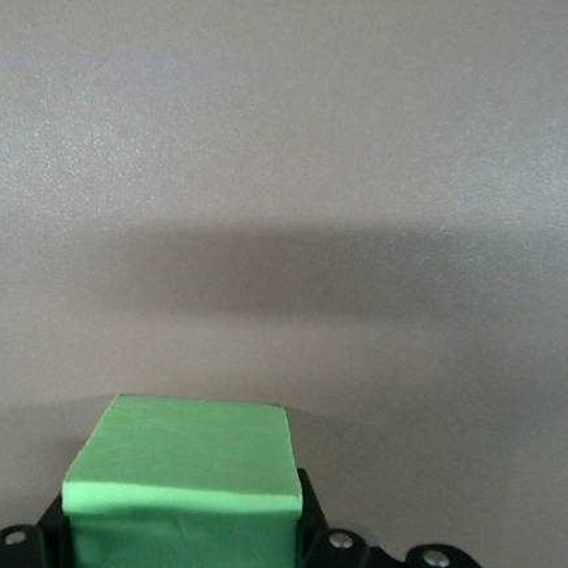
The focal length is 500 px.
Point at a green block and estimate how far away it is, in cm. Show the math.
Location: (183, 499)
Opposite edges: (64, 508), (300, 508)
Span in pixels = 300 - 64 = 236 px
Real span ≈ 5.8 cm
Distance from the camera = focal length * real span / span in pixels = 500 * 5.8 / 236 = 12.3 cm
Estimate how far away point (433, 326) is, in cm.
17.6
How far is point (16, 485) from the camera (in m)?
0.18
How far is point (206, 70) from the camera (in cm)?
15.9
